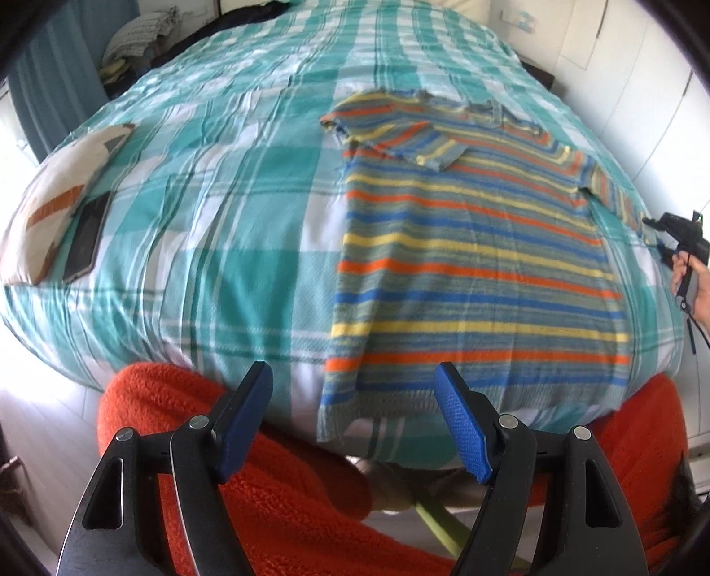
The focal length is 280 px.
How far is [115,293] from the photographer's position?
0.19m

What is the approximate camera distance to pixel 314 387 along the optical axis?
188mm

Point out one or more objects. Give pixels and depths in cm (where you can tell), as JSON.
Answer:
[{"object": "checked bed", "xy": [220, 211], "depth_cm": 23.8}, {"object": "cushion", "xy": [54, 197]}]

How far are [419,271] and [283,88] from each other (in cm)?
42.0

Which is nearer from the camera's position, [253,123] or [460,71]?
[253,123]

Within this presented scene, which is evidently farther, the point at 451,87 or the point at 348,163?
the point at 451,87

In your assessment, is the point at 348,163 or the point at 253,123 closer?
the point at 348,163

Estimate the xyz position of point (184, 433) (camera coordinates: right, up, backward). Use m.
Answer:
(-0.049, -0.042, -0.060)

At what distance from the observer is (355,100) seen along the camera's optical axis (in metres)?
0.33

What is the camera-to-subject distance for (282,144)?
0.965 feet

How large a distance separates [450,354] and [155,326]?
23.2 cm

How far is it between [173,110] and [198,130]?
0.16 m

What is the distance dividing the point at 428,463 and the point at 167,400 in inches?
8.28

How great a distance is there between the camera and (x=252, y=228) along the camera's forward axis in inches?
8.96

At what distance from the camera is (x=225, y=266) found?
20.9 centimetres

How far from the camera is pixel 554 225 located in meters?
0.24

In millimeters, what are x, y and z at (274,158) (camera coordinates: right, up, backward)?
(-90, 146, -279)

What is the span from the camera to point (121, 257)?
0.21 m
